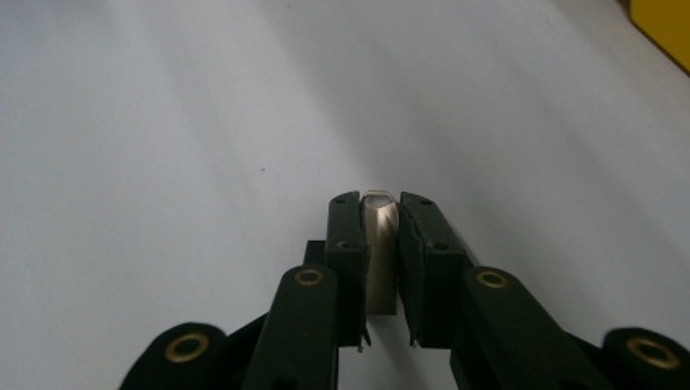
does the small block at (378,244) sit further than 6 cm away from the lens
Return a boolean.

True

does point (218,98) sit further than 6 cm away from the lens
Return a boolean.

True

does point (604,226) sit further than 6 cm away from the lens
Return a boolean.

True

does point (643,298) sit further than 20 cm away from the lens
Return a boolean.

False

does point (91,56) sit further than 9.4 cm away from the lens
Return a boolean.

True

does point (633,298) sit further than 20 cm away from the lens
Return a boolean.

False

